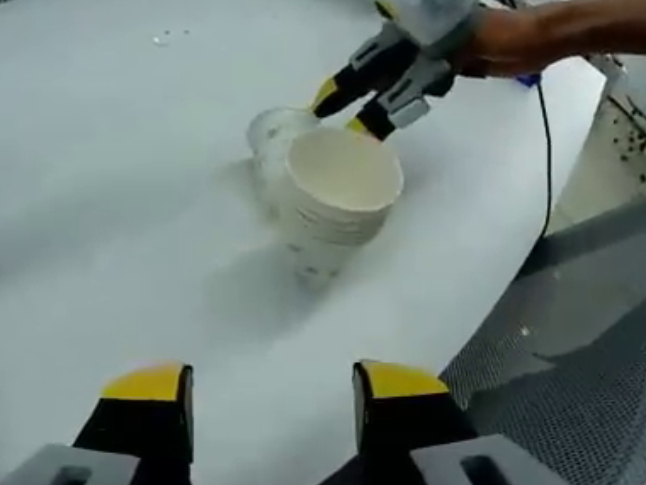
Question: How far apart are pixel <425, 300> and pixel <322, 157> in real space, point to point? In centimetres, please. No need to be exact. Leave out the unit.
Answer: 16

Question: Would you say pixel <184, 12> sits under 100 cm away from the camera?
Answer: Yes.

Question: Please determine whether pixel <322, 157> is closer to the camera than pixel <475, 274>.
Answer: Yes.

Question: which of pixel <41, 68> and pixel <425, 300> does the camera see from farther away
Answer: pixel <41, 68>

Question: If I'm looking through this camera, how far away is pixel <192, 348>? In centimetres, please. No need to be exact. Leave out the unit.
Answer: 24

Question: How far is pixel <446, 114> from where the picture was taken? In centimetres, please. No need to be exact. Leave out the unit.
Answer: 50

Question: Let me check the distance from pixel <446, 114> to pixel <184, 12>. In centimetres, please. No need to be exact. Leave out the unit.
Answer: 52

